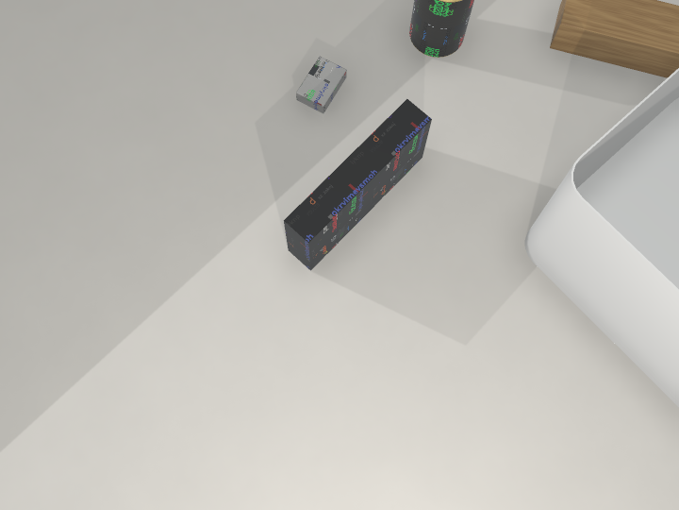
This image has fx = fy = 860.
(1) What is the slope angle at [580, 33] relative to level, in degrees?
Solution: 88
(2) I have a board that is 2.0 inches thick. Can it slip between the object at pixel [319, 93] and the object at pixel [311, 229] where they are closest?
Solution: Yep
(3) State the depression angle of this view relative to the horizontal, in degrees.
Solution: 73
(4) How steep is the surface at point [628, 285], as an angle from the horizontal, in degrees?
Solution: 90
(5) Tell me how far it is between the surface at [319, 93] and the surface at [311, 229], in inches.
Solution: 8.2
